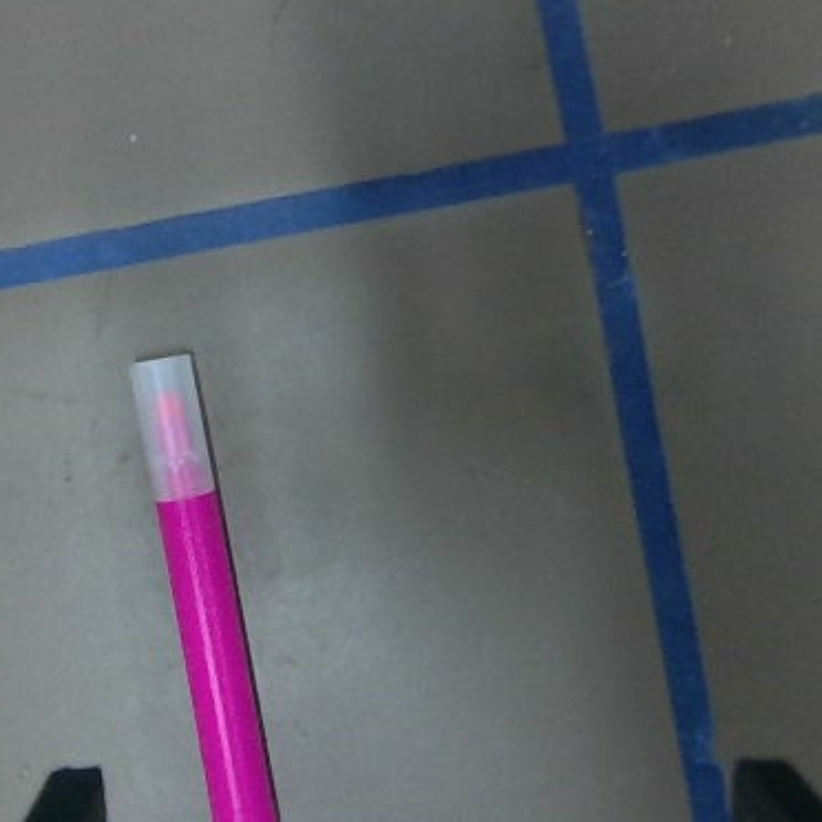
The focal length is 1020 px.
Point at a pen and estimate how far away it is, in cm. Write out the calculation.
Pixel: (211, 648)
Edge pixels: (176, 621), (242, 609)
Apparent span = sqrt((242 - 176)^2 + (621 - 609)^2) = 67 px
True span: about 1.7 cm
Distance from the camera = focal length * true span / apparent span = 1020 * 1.7 / 67 = 25.9 cm
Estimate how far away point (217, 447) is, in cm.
26.3
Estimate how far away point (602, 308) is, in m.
0.259
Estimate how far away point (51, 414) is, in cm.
26.3
